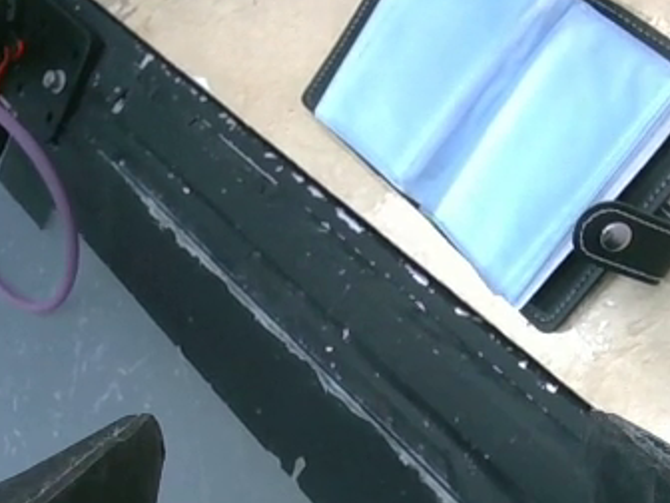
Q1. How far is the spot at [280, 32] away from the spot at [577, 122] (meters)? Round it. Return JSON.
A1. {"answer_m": 0.17}

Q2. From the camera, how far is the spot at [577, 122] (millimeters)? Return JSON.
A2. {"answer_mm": 269}

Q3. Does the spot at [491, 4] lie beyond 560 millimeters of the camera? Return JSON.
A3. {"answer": false}

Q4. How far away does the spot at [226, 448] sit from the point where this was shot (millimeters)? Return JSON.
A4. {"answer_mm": 372}

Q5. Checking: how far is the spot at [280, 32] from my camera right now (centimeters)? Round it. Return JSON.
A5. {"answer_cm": 38}

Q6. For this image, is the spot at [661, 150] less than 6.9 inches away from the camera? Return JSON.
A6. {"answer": false}

